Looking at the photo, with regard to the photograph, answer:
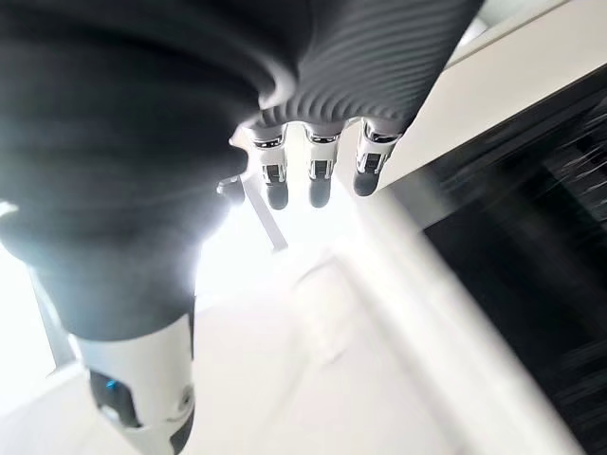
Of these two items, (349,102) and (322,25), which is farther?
(349,102)

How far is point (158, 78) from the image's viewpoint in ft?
0.151

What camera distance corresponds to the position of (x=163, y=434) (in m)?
0.074

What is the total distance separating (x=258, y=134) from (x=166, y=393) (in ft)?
0.314

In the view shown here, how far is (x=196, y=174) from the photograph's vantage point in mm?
57

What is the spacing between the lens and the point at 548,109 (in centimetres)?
34.8

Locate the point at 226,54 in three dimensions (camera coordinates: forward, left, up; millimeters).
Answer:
(52, 11, 32)

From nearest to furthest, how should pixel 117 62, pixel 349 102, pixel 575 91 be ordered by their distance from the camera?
pixel 117 62
pixel 349 102
pixel 575 91

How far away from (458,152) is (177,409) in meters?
0.398

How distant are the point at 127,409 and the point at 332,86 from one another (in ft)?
0.320

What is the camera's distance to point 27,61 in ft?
0.125

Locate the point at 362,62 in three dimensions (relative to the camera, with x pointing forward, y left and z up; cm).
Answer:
(7.6, -1.9, 4.6)

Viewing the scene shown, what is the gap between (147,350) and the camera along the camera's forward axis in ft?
0.215

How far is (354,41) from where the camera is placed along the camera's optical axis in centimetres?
6.8

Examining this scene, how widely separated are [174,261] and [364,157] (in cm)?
12.5

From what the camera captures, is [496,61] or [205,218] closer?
[205,218]

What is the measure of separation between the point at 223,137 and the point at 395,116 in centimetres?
7.3

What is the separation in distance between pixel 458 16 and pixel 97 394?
0.115m

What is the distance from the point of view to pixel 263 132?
118 millimetres

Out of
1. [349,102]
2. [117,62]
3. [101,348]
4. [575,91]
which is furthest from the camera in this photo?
[575,91]

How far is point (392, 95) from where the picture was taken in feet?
0.307

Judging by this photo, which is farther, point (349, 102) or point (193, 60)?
point (349, 102)

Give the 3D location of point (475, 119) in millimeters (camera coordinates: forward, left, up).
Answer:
(363, -226, 148)
